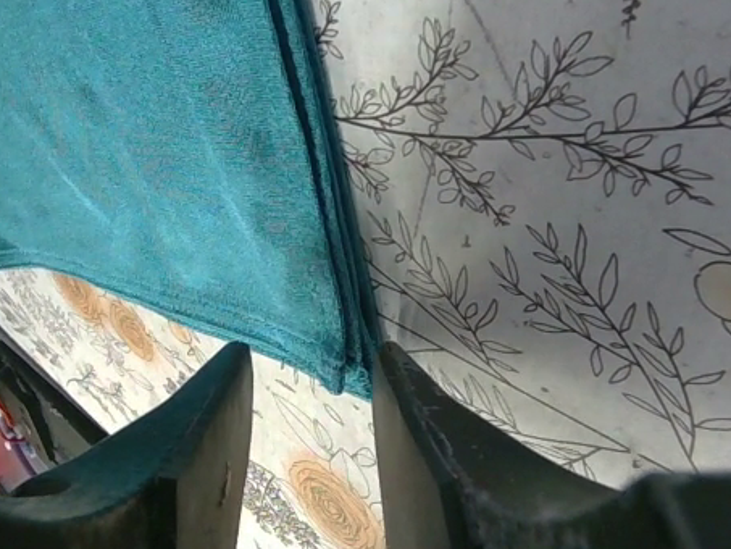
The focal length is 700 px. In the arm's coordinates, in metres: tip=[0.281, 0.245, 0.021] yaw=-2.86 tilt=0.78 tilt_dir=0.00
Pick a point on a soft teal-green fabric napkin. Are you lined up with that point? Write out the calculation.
Soft teal-green fabric napkin: at (78, 10)
Spot straight below the gripper: (347, 328)
Gap right in the image ≈ -0.094 m
Gap up in the image ≈ 0.048 m
Image right, in the arm's axes = (cos(yaw), sin(yaw)) = (cos(-2.86), sin(-2.86)) = (-0.961, -0.278)
Image up, in the arm's axes = (-sin(yaw), cos(yaw)) = (0.278, -0.961)
Move = gap right * image right + gap up * image up = -0.094 * (-0.961, -0.278) + 0.048 * (0.278, -0.961) = (0.104, -0.020) m
Goal = tip + move = (0.281, 0.245) + (0.104, -0.020) = (0.385, 0.225) m
Distance to move = sqrt(0.104^2 + (-0.020)^2) = 0.106 m
Lined up (within 0.02 m)? 0.106 >= 0.02, so no
